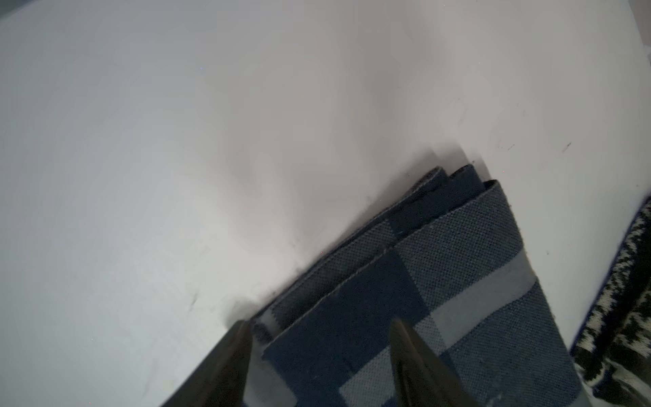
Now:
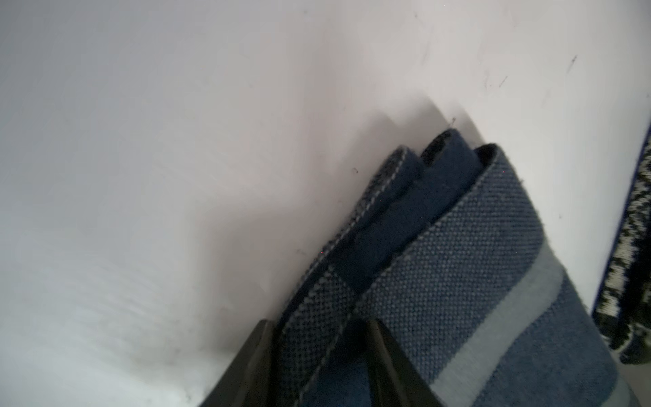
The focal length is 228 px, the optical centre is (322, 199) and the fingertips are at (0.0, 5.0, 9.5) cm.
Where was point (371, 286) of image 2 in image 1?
[407, 237]
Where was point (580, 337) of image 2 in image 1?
[545, 334]
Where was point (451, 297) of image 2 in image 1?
[453, 261]
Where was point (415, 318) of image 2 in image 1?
[429, 266]
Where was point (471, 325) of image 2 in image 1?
[463, 284]
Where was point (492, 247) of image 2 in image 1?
[483, 237]
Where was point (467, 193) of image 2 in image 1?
[472, 199]
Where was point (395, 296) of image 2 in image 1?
[420, 248]
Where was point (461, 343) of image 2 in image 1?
[455, 293]
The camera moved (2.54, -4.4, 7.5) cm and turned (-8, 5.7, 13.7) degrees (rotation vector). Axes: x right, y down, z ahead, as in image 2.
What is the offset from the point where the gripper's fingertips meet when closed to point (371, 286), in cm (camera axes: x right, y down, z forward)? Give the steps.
Same point in image 1: (407, 237)
Lens distortion: small
Without the rotation = (407, 237) rotated by (8, -5.7, -13.7) degrees = (384, 187)
Parallax in y = 187 − 286 = -99 px
Pixels from centre = 187 − 199 = -12 px
Depth = (focal length × move down − pixels from centre × move ahead) ÷ parallax = (228 × (-4.4) − (-12) × 7.5) ÷ (-99) = (-1003.2 − (-90)) ÷ (-99) = -913.2 ÷ (-99) = 9.2 cm
Right of the camera ≈ 2.0 cm
Down from the camera ≈ 3.3 cm
Offset = (right, down, depth) − fingertips = (2.0, 3.3, 9.2) − (0.0, 5.0, 9.5) = (2.0, -1.7, -0.3) cm
Between the fingers? maybe
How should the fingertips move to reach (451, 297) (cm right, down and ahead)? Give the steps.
Same point in image 1: (453, 261)
Lens distortion: small
Without the rotation = (453, 261) rotated by (8, -5.7, -13.7) degrees = (429, 198)
Parallax in y = 198 − 297 = -99 px
Pixels from centre = 198 − 199 = -1 px
Depth = (focal length × move down − pixels from centre × move ahead) ÷ parallax = (228 × (-4.4) − (-1) × 7.5) ÷ (-99) = (-1003.2 − (-7.5)) ÷ (-99) = -995.7 ÷ (-99) = 10.1 cm
Right of the camera ≈ 5.8 cm
Down from the camera ≈ 4.1 cm
Offset = (right, down, depth) − fingertips = (5.8, 4.1, 10.1) − (0.0, 5.0, 9.5) = (5.8, -0.9, 0.6) cm
Between the fingers? no
